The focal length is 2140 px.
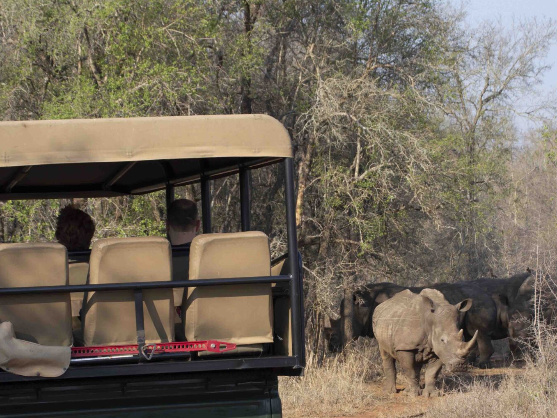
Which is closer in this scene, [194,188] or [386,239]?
[194,188]

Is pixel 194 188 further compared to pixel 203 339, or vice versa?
pixel 194 188

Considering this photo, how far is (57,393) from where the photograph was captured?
1201 cm

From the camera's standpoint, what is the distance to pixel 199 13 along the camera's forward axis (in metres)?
33.9

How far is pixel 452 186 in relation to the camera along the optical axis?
37.6 metres

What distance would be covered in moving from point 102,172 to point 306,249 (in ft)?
70.8

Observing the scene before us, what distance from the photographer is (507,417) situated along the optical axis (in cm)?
2753

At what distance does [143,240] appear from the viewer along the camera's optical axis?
40.8 ft

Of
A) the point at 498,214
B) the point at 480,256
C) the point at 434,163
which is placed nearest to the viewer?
the point at 434,163

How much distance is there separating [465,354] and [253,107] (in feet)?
24.5

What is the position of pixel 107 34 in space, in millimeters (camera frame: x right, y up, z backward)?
(-2605, 2651, -32597)

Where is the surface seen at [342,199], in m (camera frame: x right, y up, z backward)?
(1.12, 0.16, -37.26)

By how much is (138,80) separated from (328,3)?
20.9 feet

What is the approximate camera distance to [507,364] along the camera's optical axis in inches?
1706

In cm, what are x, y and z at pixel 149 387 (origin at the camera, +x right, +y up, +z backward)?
(-74, -103, -1227)

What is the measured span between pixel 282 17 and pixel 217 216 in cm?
370

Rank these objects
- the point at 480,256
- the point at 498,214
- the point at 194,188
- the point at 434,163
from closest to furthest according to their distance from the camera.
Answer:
1. the point at 194,188
2. the point at 434,163
3. the point at 480,256
4. the point at 498,214

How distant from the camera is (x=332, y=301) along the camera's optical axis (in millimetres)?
38121

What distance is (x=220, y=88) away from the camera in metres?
36.1

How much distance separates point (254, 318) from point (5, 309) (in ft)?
5.13

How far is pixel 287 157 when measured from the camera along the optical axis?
41.3ft

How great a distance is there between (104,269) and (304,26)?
25957mm

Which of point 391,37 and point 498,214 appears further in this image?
point 498,214
